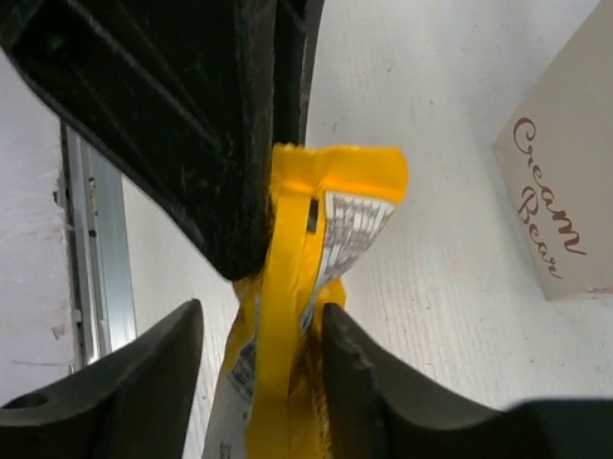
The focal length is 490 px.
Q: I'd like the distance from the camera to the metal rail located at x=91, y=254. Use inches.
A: 13.4 in.
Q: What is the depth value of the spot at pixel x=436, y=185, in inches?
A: That's 13.1 in.
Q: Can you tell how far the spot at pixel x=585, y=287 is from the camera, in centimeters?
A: That's 26.2 cm.
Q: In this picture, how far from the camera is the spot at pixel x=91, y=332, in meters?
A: Depth: 0.325 m.
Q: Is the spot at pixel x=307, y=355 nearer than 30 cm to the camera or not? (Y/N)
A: Y
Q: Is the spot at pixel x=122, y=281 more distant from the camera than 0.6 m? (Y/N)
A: N
